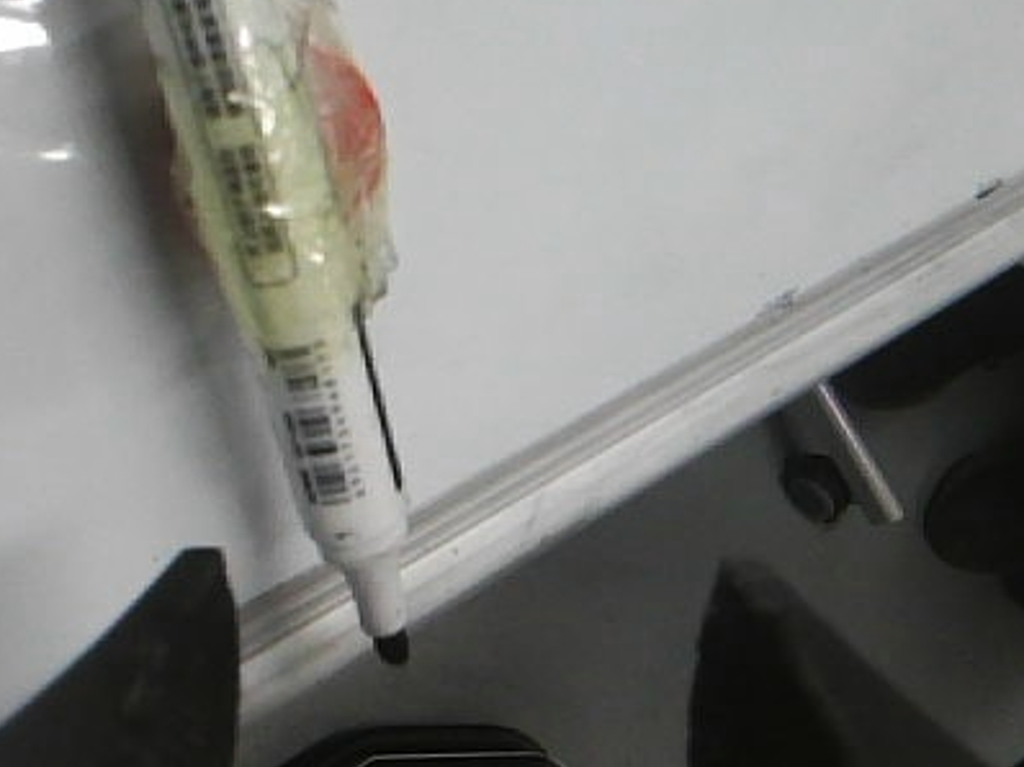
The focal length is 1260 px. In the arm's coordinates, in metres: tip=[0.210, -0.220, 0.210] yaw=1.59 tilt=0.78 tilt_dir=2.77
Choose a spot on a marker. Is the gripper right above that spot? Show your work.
Marker: at (235, 155)
Where the gripper would land: (261, 677)
Gap right in the image: about -0.021 m
Gap up in the image: about 0.056 m
Image right, in the arm's axes = (cos(yaw), sin(yaw)) = (cos(1.59), sin(1.59)) = (-0.019, 1.000)
Image up, in the arm's axes = (-sin(yaw), cos(yaw)) = (-1.000, -0.019)
Move = gap right * image right + gap up * image up = -0.021 * (-0.019, 1.000) + 0.056 * (-1.000, -0.019) = (-0.056, -0.022) m
Target = tip + move = (0.210, -0.220) + (-0.056, -0.022) = (0.154, -0.242) m
Length of the move = sqrt((-0.056)^2 + (-0.022)^2) = 0.060 m
Lined up (within 0.02 m)? 0.060 >= 0.02, so no
